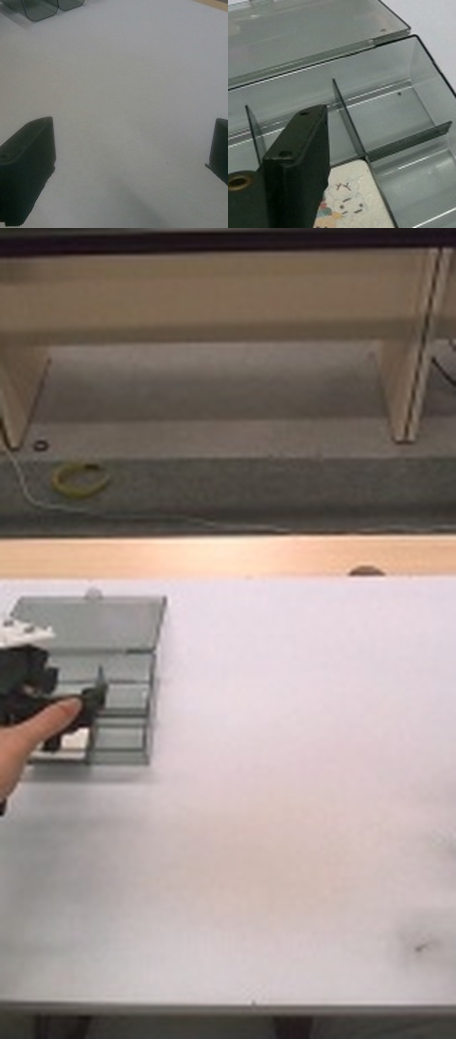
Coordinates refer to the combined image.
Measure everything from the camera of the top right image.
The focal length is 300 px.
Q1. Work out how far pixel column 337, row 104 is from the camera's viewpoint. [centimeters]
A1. It's about 22.0 cm away.

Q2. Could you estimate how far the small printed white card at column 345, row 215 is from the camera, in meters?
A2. I'd say 0.160 m.

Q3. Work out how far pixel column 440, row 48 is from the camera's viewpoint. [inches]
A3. Depth: 9.9 in.

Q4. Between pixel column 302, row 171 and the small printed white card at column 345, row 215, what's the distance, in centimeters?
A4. I'd say 9.6 cm.

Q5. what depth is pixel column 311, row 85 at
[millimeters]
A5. The camera is 206 mm from pixel column 311, row 85.

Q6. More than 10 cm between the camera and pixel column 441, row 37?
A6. Yes

